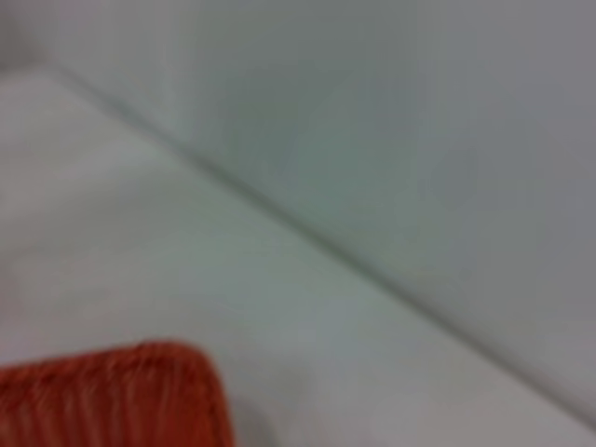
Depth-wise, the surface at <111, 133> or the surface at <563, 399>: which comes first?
surface at <563, 399>
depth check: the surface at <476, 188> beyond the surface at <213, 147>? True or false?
false
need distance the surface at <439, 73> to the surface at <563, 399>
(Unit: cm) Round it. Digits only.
27
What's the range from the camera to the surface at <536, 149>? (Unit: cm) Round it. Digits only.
35
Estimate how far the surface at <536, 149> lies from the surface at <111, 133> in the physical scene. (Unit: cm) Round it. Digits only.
50
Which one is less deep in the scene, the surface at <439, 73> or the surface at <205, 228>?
surface at <439, 73>
